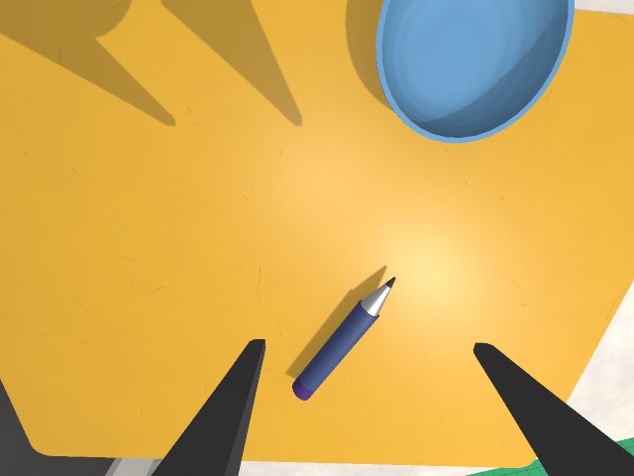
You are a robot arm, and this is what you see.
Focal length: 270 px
Report the depth value at the bowl at (469, 61).
0.158 m.

Work out how far the surface at (567, 30) is from the camera's viewpoint.
0.135 m.

Depth estimate for the surface at (372, 290), please.
0.216 m.

Need the closer of the surface at (571, 116) and the surface at (595, 230) to the camera.
The surface at (571, 116).

Let me check the distance from the marker at (341, 342) to the bowl at (469, 61).
0.203 m.

Along the viewing direction, how far away is the marker at (341, 342)?
0.212 m.

depth from camera for the surface at (90, 450)
0.279 m.

Between the surface at (90, 450) and the surface at (595, 230), what's the distance?
0.498 m.

